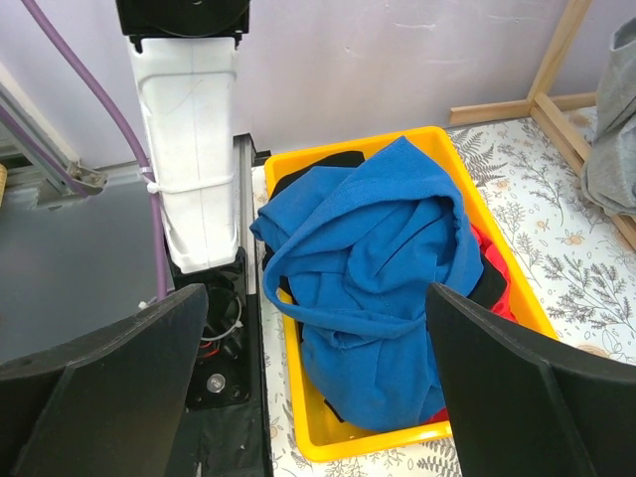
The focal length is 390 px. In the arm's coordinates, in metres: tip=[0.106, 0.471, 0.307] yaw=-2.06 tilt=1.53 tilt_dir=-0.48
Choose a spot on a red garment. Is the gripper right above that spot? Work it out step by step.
Red garment: at (500, 263)
Where the gripper would land: (347, 441)
Error right in the picture ≈ 0.163 m
Error up in the picture ≈ 0.149 m
Picture right, in the arm's axes = (cos(yaw), sin(yaw)) = (cos(-2.06), sin(-2.06)) = (-0.470, -0.883)
Picture up, in the arm's axes = (-sin(yaw), cos(yaw)) = (0.883, -0.470)
Move = error right * picture right + error up * picture up = 0.163 * (-0.470, -0.883) + 0.149 * (0.883, -0.470) = (0.055, -0.214) m
Goal = tip + move = (0.106, 0.471) + (0.055, -0.214) = (0.161, 0.257) m
Distance to move = sqrt(0.055^2 + (-0.214)^2) = 0.221 m
Lined up (within 0.02 m)? 0.221 >= 0.02, so no
